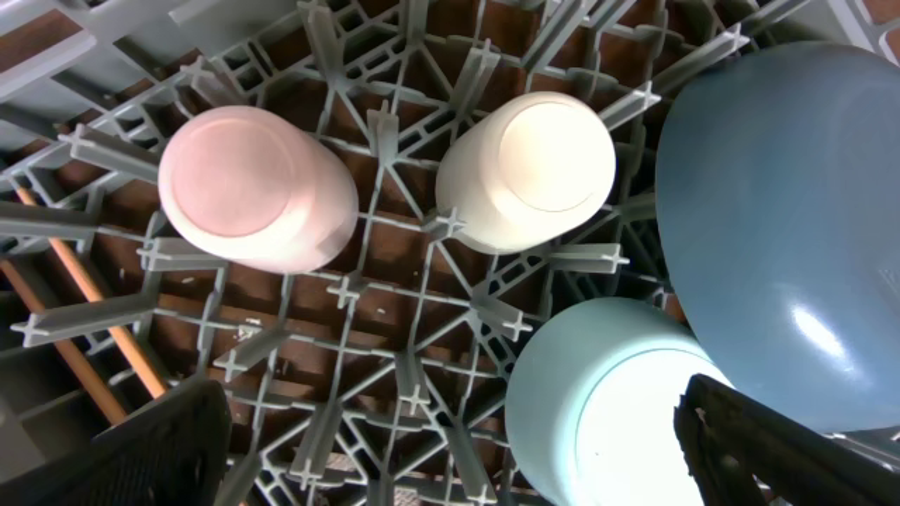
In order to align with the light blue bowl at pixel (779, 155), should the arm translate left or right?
right
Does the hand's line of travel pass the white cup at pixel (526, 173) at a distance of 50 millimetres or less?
yes
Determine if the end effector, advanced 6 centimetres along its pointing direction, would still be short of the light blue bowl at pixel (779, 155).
yes
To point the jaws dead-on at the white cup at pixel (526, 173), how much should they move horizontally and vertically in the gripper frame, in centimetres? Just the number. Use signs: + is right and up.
(3.1, 2.5)
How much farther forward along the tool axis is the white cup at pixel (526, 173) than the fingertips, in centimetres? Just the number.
10.1
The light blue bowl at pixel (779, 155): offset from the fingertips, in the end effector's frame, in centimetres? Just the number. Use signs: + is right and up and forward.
(13.7, 3.0, 11.4)
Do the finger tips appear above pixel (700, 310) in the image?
no
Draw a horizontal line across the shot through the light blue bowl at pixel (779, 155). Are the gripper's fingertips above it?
no
